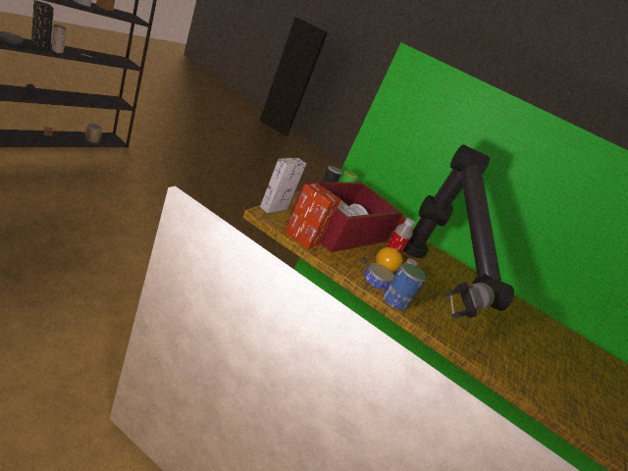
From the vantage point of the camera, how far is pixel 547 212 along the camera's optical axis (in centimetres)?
148.4

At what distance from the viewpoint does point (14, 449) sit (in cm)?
109.6

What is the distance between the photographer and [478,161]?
1.220 m

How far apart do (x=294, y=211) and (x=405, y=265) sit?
1.125 ft

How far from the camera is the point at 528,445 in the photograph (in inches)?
26.03

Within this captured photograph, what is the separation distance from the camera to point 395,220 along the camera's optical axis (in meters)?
1.368

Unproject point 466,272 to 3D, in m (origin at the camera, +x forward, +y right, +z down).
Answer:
(1.481, 0.553, 0.133)

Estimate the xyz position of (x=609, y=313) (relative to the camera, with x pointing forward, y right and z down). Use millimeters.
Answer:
(1479, 1071, 282)

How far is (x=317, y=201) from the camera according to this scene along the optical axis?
111.7 centimetres

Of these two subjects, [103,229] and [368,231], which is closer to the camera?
[368,231]

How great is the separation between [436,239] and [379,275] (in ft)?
2.155

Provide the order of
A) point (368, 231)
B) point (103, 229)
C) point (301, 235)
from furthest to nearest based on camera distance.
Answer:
point (103, 229) > point (368, 231) > point (301, 235)

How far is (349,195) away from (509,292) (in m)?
0.607

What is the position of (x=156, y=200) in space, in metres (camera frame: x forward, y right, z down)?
(2.359, -0.909, -0.201)

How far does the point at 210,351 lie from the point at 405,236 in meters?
0.695

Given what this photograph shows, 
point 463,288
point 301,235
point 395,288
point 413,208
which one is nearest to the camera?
point 463,288

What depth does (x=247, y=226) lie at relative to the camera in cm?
252.4

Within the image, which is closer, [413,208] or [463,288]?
[463,288]

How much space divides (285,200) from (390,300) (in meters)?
0.453

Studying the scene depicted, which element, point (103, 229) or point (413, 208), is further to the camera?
point (103, 229)

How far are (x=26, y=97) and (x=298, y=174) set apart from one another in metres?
1.823

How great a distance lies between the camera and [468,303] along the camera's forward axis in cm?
101.6

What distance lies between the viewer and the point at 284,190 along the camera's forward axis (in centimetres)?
124.8
